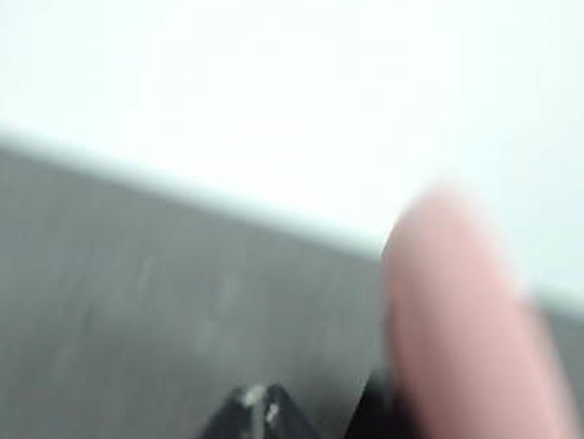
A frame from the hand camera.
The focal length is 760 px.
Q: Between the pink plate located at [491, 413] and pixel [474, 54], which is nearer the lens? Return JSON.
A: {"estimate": "pink plate located at [491, 413]"}
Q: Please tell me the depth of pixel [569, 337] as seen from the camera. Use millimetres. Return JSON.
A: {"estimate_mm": 734}
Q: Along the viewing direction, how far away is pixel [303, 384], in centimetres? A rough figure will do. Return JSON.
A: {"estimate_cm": 49}
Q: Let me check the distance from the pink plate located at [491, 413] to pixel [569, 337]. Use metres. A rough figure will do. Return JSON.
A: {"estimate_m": 0.54}
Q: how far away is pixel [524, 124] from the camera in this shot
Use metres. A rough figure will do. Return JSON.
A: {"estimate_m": 0.74}
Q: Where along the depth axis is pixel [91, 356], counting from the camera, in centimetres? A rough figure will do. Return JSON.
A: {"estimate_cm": 43}
